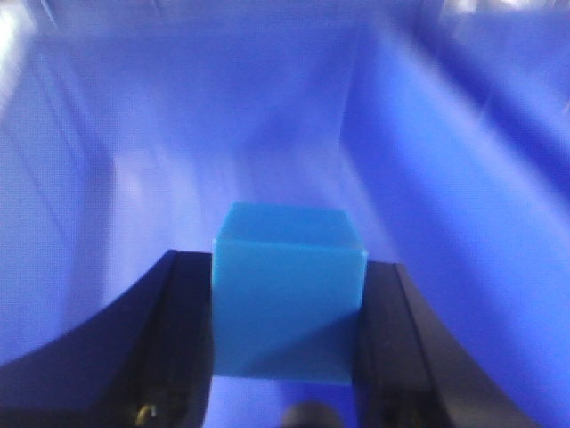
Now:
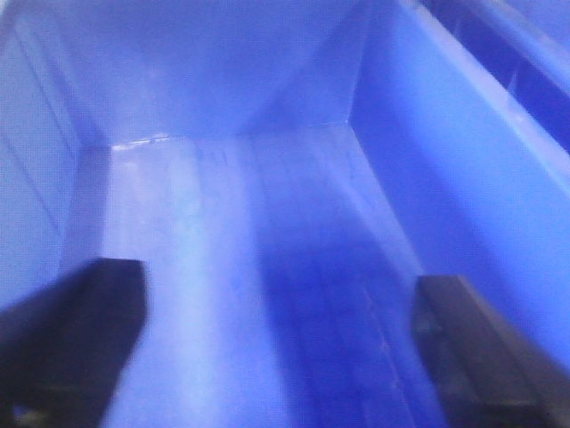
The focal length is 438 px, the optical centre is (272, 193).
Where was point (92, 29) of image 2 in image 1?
[101, 57]
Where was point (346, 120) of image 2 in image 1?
[337, 138]
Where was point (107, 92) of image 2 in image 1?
[113, 114]
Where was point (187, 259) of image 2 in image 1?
hidden
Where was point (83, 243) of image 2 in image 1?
[91, 256]
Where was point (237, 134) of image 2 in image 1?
[234, 151]
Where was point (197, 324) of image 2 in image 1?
hidden
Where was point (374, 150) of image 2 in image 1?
[363, 166]
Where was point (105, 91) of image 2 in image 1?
[112, 113]
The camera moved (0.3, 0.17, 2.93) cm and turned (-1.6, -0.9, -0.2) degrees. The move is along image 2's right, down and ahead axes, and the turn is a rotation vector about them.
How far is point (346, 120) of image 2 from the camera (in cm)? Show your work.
Same point in image 1: (337, 138)
Lens distortion: small
Corrected for the turn = (337, 138) rotated by (1.6, 0.9, 0.2) degrees = (345, 126)
Parallax in y = 126 - 120 = 6 px, too small to triangulate
Depth: about 50.2 cm
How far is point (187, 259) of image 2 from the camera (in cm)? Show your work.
Same point in image 1: hidden, so can't triangulate
Depth: about 38.2 cm
